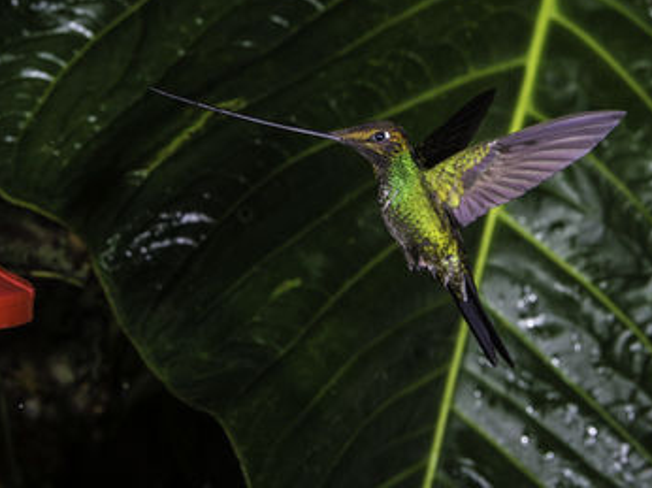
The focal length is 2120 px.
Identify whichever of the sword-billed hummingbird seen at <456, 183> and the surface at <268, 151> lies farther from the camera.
The surface at <268, 151> is more distant.
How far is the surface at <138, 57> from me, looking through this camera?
Somewhere near 113.8 cm.
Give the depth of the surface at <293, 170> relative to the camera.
Approximately 112.6 cm.
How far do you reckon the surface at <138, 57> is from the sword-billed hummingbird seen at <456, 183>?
About 23.9 cm.
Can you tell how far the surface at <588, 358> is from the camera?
Roughly 111.0 cm from the viewpoint.
